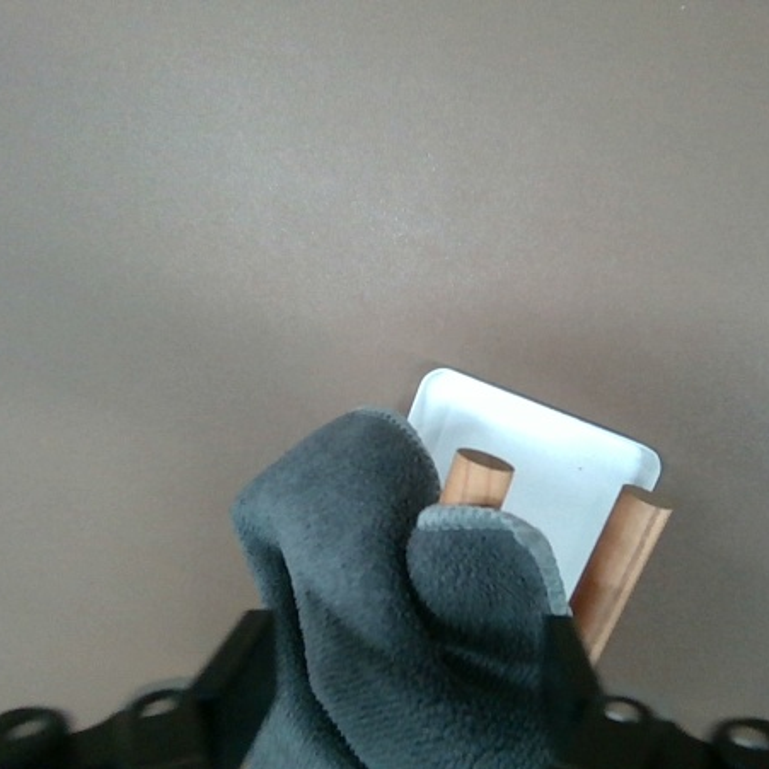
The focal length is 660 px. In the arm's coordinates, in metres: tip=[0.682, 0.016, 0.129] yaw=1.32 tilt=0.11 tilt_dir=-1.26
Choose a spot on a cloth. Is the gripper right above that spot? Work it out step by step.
Cloth: pixel (394, 582)
Where the gripper would land: (408, 666)
Gap right in the image ≈ -0.003 m
Gap up in the image ≈ 0.021 m
Image right, in the arm's axes = (cos(yaw), sin(yaw)) = (cos(1.32), sin(1.32)) = (0.248, 0.969)
Image up, in the arm's axes = (-sin(yaw), cos(yaw)) = (-0.969, 0.248)
Move = gap right × image right + gap up × image up = -0.003 × (0.248, 0.969) + 0.021 × (-0.969, 0.248) = (-0.021, 0.002) m
Goal = tip + move = (0.682, 0.016) + (-0.021, 0.002) = (0.661, 0.018) m
Distance to move = √((-0.021)² + 0.002²) = 0.021 m
Lined up (within 0.02 m)? 0.021 ≥ 0.02, so no
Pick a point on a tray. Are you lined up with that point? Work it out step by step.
Tray: pixel (556, 461)
Where the gripper would land: (408, 666)
Gap right in the image ≈ 0.043 m
Gap up in the image ≈ 0.025 m
Image right, in the arm's axes = (cos(yaw), sin(yaw)) = (cos(1.32), sin(1.32)) = (0.248, 0.969)
Image up, in the arm's axes = (-sin(yaw), cos(yaw)) = (-0.969, 0.248)
Move = gap right × image right + gap up × image up = 0.043 × (0.248, 0.969) + 0.025 × (-0.969, 0.248) = (-0.014, 0.048) m
Goal = tip + move = (0.682, 0.016) + (-0.014, 0.048) = (0.668, 0.064) m
Distance to move = √((-0.014)² + 0.048²) = 0.050 m
Lined up (within 0.02 m)? 0.050 ≥ 0.02, so no
